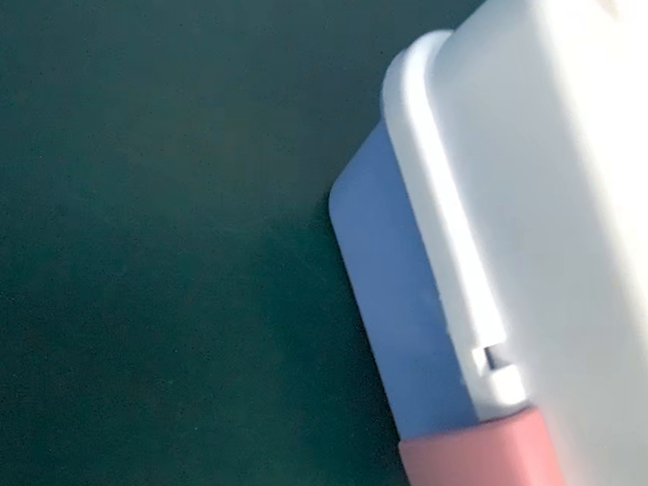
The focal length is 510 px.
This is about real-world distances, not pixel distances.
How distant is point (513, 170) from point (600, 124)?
0.074 feet

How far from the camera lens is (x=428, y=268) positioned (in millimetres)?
156

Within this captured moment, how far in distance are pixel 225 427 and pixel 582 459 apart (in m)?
0.115

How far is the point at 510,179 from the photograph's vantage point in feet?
0.407

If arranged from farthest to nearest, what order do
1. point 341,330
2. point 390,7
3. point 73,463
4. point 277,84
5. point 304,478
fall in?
point 390,7
point 277,84
point 341,330
point 304,478
point 73,463

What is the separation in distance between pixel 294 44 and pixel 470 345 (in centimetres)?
15.6

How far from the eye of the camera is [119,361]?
0.170 metres

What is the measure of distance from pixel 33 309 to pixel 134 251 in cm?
3.2

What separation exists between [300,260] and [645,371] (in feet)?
0.433

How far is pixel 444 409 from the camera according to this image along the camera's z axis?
0.521ft

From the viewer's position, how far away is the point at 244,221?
0.660ft

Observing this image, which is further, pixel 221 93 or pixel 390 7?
pixel 390 7

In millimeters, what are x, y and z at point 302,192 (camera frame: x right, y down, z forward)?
(-7, -17, 214)

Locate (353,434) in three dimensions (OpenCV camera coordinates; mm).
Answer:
(12, 69, 190)

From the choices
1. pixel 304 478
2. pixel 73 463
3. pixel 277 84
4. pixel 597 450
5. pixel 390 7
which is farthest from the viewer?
pixel 390 7

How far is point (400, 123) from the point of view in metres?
0.149

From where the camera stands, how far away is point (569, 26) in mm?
113

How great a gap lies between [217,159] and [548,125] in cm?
12.8

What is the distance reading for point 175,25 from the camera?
21.7cm

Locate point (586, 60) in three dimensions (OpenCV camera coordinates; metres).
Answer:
(0.059, -0.038, 0.111)

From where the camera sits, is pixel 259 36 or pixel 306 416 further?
pixel 259 36

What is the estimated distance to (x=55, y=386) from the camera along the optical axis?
0.532 feet

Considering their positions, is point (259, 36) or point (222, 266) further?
point (259, 36)
